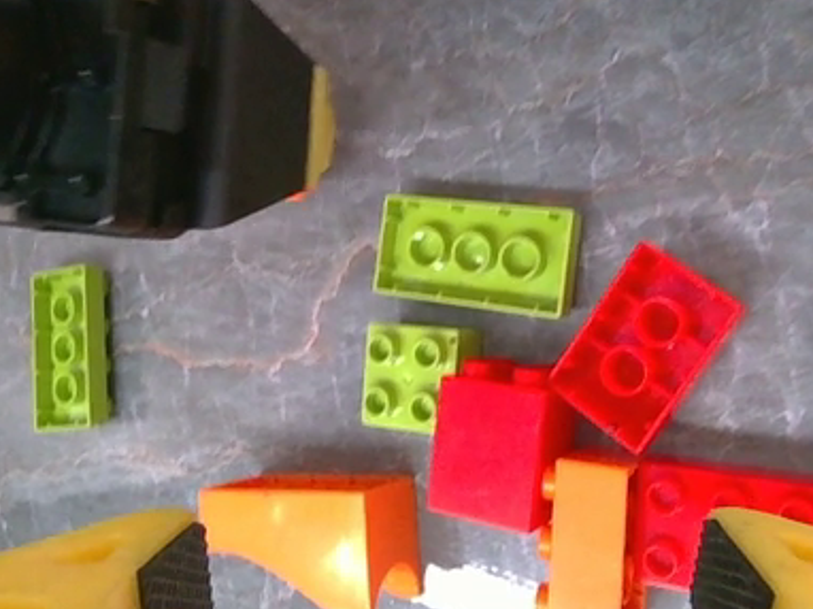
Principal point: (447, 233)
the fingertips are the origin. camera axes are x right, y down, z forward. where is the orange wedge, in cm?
(-4.0, 5.5, 15.5)
